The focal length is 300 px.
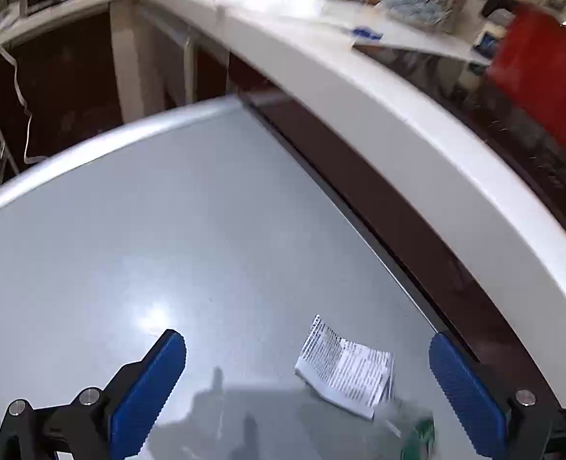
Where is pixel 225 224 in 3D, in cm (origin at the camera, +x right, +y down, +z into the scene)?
(-4.6, -0.4, 23.8)

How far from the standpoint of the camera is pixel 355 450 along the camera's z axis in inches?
5.71

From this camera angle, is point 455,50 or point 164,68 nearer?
point 455,50

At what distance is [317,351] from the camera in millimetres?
184

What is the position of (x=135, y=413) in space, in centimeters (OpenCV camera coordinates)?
(-4.3, 5.0, 6.6)

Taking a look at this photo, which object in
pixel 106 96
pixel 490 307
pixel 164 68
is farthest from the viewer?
pixel 106 96

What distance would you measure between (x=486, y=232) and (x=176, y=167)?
10.11 inches

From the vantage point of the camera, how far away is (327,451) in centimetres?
14.4

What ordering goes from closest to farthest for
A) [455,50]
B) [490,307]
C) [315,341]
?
[490,307], [315,341], [455,50]

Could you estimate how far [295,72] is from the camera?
0.196 metres

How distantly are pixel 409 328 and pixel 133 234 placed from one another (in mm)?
227

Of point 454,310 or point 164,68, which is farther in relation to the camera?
point 164,68

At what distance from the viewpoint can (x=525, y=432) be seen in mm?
40

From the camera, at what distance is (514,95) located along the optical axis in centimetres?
18.7

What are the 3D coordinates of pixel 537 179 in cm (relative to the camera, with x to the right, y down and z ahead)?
(16.5, -3.8, 14.2)

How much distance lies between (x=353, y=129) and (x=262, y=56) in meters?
0.118

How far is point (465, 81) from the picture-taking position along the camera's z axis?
0.227 meters

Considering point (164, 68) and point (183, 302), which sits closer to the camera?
point (183, 302)

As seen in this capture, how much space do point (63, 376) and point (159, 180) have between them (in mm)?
186

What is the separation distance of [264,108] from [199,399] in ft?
0.847

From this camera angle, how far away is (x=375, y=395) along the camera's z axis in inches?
6.59

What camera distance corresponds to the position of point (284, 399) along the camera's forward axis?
163 millimetres

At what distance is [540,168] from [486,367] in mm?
173
